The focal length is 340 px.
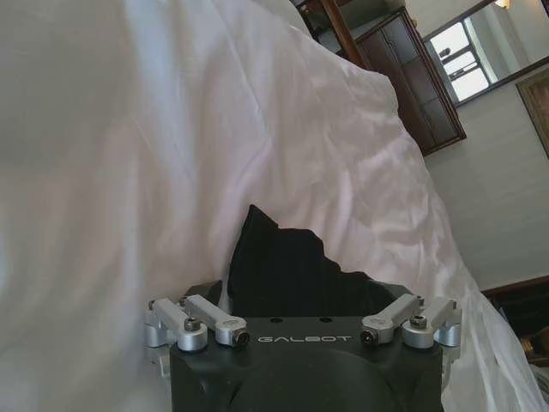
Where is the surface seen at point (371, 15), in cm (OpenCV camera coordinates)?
(80.6, -163.5, 281.9)

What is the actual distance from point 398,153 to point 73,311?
941mm

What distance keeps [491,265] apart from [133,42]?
3.800 m

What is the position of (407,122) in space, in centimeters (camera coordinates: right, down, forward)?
(108.6, -72.5, 277.2)

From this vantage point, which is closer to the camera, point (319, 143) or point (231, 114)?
point (231, 114)

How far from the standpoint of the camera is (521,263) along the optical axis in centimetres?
313.6

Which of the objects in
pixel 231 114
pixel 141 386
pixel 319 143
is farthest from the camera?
pixel 319 143

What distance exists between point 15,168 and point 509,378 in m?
1.291

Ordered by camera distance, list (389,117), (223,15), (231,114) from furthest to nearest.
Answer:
(389,117) → (223,15) → (231,114)

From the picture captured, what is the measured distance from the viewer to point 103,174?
0.156 meters

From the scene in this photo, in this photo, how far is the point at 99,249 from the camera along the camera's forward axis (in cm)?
14.5

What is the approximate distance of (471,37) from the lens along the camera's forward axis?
277.3 cm

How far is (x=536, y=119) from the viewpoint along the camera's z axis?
278.5 cm

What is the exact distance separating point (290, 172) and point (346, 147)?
0.884 ft

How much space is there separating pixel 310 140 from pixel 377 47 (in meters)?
2.732

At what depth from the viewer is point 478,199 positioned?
3.136 meters

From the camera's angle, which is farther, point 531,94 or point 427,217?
point 531,94

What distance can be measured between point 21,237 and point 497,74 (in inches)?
137.09

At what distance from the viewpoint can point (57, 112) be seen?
0.138 m

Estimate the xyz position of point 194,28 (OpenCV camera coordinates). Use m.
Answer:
(-0.059, -0.131, 0.242)

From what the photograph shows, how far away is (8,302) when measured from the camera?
0.358 feet

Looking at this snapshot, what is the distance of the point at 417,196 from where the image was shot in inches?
35.14

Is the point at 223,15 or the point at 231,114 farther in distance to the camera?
the point at 223,15
